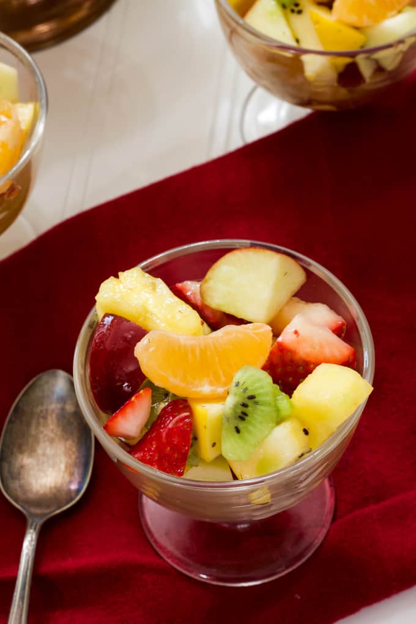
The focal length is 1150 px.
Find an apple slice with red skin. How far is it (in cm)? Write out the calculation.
Location: (115, 363)
Edge pixels: (110, 412), (118, 316)
Apparent size = sqrt((118 - 110)^2 + (412 - 316)^2) = 96 px
True size: about 3.0 cm
Depth = focal length * true size / apparent size = 1150 * 3.0 / 96 = 35.9 cm
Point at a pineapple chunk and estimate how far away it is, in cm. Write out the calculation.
Location: (147, 304)
Edge pixels: (100, 285), (202, 325)
Apparent size = sqrt((202 - 100)^2 + (325 - 285)^2) = 110 px
True size: about 3.4 cm
Depth = focal length * true size / apparent size = 1150 * 3.4 / 110 = 35.5 cm
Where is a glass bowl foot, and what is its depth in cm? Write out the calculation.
Location: (240, 540)
Edge pixels: (156, 548), (326, 533)
Apparent size = sqrt((326 - 156)^2 + (548 - 533)^2) = 171 px
True size: about 5.9 cm
Depth = focal length * true size / apparent size = 1150 * 5.9 / 171 = 39.7 cm
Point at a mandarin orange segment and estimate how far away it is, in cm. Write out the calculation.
Location: (202, 359)
Edge pixels: (141, 367), (270, 345)
Apparent size = sqrt((270 - 141)^2 + (367 - 345)^2) = 131 px
True size: about 3.9 cm
Depth = focal length * true size / apparent size = 1150 * 3.9 / 131 = 34.2 cm
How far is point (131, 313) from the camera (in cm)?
35.9
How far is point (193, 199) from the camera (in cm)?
46.0
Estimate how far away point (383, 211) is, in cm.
45.1
